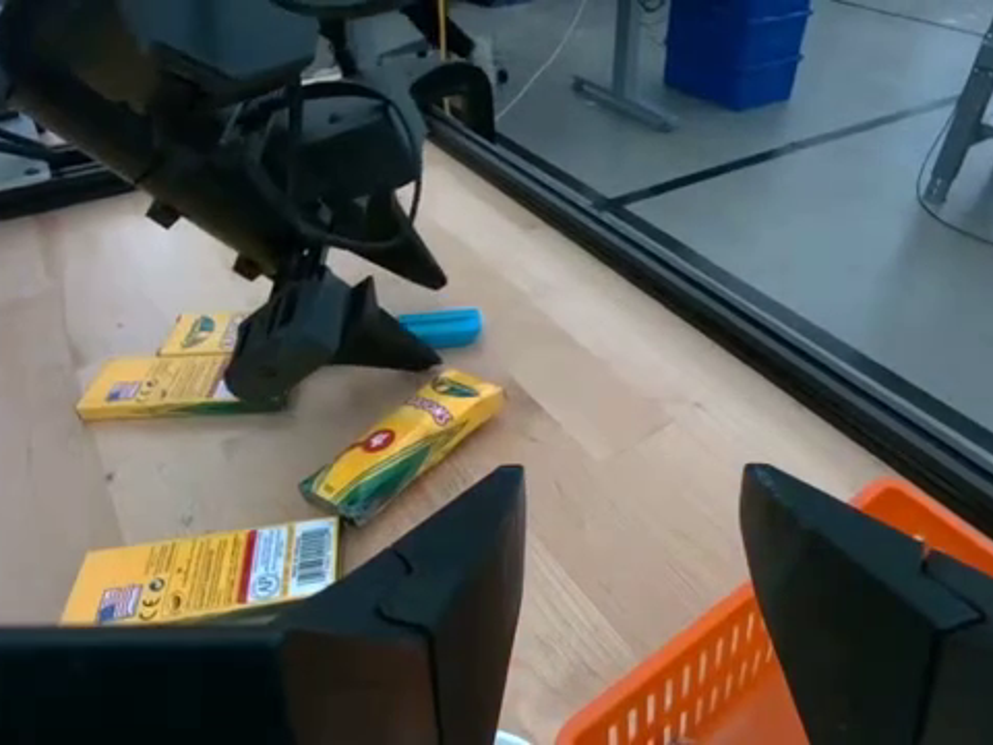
- Report fingertip-to-orange basket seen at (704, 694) range.
- Approximately 0.131 m.
- With 0.2 m more along my pointing direction, would I still be short of the blue eraser? Reply YES or NO.
- YES.
- How far is the blue eraser displaced sideways from the gripper fingers?
- Left by 0.077 m.
